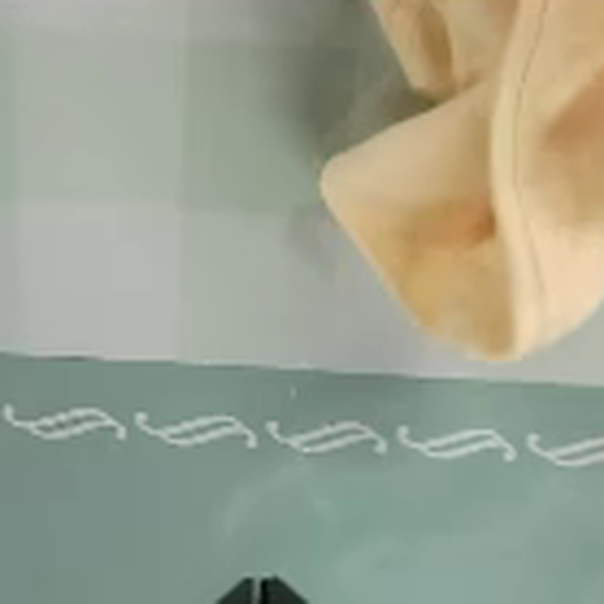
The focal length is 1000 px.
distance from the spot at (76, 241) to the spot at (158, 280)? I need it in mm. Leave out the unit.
24

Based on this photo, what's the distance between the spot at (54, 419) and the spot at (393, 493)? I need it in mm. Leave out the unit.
100

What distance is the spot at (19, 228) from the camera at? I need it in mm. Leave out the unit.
261

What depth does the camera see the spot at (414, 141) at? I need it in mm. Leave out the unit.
249

